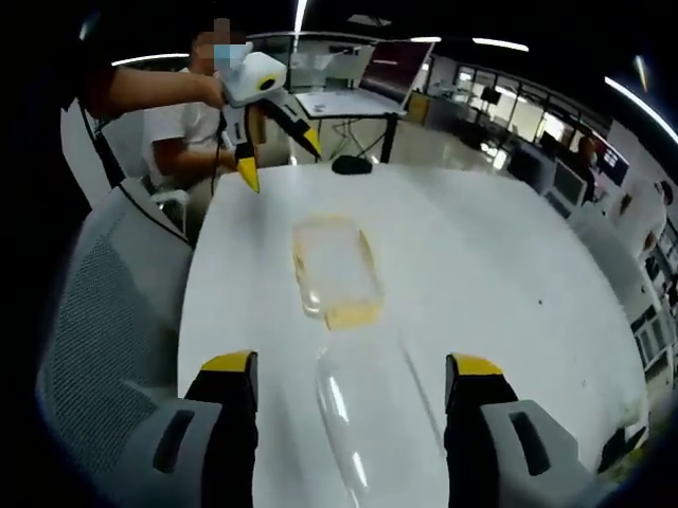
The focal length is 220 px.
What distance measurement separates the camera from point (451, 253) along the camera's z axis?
0.362m

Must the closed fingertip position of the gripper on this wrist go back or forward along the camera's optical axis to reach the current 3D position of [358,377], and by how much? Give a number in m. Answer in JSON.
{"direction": "forward", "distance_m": 0.090}

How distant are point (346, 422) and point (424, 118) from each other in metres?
4.983

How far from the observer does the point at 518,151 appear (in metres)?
2.763

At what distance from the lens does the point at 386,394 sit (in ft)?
0.676

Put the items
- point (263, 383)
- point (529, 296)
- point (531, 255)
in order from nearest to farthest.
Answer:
point (263, 383) → point (529, 296) → point (531, 255)

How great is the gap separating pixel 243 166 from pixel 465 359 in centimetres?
30.2

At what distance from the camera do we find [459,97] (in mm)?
3615

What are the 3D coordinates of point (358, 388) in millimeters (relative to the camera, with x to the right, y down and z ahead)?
(12, 139, 209)

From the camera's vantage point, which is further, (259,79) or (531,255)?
(531,255)

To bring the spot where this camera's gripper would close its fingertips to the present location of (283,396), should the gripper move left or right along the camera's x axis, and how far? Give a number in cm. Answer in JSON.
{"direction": "left", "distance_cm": 7.8}

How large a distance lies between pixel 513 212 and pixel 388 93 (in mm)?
504

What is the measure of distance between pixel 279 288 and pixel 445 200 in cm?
41.8

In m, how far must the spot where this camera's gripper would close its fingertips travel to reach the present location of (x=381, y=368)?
0.123

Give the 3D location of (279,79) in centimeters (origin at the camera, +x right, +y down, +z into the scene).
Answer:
(-8.4, -22.0, 20.3)

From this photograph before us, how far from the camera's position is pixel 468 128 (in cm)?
367.6

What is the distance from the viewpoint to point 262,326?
0.246 m

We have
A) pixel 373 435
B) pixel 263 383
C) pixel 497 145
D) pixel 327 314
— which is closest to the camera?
pixel 373 435

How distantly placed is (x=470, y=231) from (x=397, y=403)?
36.5 centimetres

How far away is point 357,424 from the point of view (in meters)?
0.181

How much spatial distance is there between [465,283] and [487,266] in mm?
79

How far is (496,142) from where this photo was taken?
11.427 ft

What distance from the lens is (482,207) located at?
49.5cm

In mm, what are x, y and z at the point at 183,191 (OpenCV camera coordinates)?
(-515, -211, 546)

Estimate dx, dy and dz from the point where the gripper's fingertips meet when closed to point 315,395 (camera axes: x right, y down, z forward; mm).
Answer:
(-45, 88, 72)

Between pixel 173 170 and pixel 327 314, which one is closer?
pixel 327 314

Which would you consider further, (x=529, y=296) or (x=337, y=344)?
(x=529, y=296)
